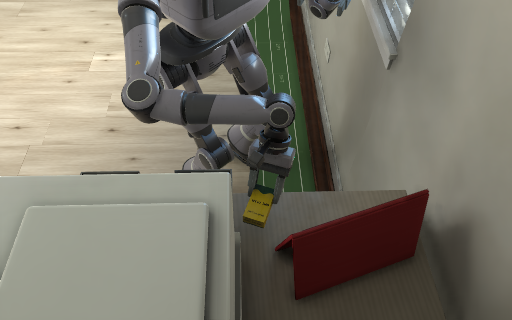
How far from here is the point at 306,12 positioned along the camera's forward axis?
259.8 cm

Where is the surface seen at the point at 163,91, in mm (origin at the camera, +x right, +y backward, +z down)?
(-190, -778, -141)

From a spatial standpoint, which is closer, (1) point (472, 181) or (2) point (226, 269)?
(2) point (226, 269)

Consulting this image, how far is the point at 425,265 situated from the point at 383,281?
111mm

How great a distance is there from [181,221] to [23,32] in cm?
268.3

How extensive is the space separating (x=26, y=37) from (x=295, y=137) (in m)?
1.931

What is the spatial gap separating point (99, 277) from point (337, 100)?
5.046 feet

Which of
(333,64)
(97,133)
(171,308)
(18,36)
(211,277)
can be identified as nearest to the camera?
(171,308)

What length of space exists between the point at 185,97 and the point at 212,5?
343 millimetres

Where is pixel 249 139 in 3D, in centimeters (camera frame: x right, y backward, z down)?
(-3.0, -174.8, -9.5)

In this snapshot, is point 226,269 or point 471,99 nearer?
point 226,269

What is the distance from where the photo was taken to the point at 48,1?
9.092 feet

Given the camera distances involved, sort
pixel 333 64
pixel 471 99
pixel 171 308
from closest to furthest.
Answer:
1. pixel 171 308
2. pixel 471 99
3. pixel 333 64

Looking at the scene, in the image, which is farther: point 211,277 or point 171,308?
point 211,277

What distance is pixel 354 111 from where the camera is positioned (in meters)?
1.546

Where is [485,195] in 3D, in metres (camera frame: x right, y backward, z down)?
(0.433, -0.716, 0.067)

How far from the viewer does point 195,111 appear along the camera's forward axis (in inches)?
30.18

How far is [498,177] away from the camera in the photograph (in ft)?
2.226

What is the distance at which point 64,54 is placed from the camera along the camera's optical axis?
242.3 centimetres

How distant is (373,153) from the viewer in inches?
52.31

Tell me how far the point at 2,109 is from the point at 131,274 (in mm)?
2142

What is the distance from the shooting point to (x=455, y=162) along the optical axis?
2.675 feet

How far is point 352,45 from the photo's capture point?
5.111 ft
